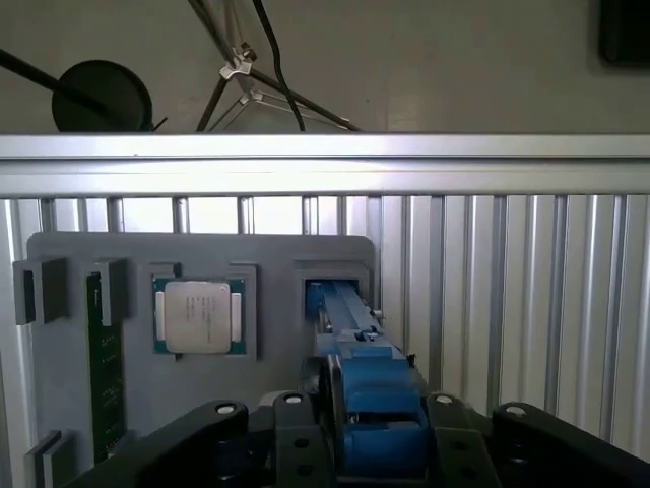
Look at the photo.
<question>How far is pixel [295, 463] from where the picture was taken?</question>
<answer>74 mm</answer>
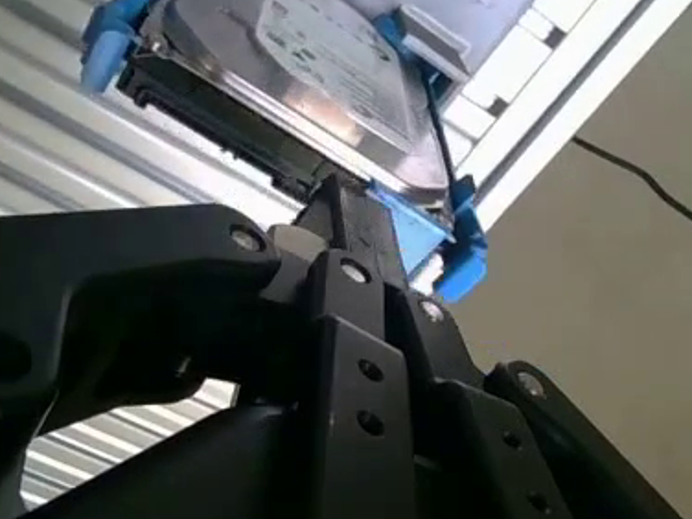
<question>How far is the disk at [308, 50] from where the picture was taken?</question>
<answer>224 mm</answer>
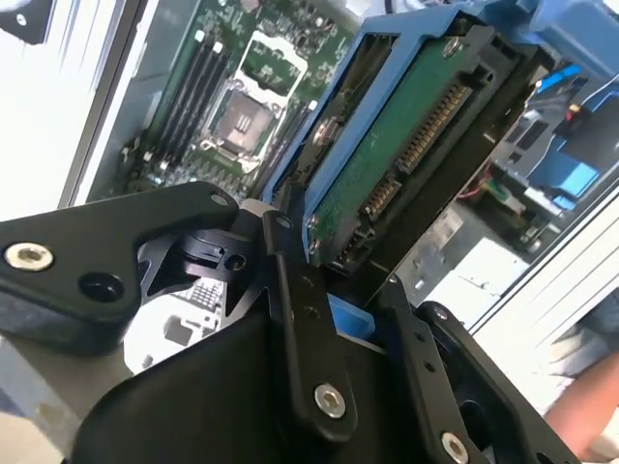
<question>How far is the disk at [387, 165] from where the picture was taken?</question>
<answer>101 mm</answer>
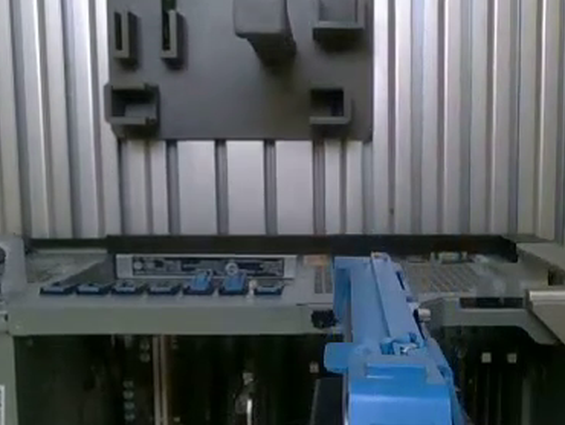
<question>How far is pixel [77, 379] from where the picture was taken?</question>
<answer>421 mm</answer>
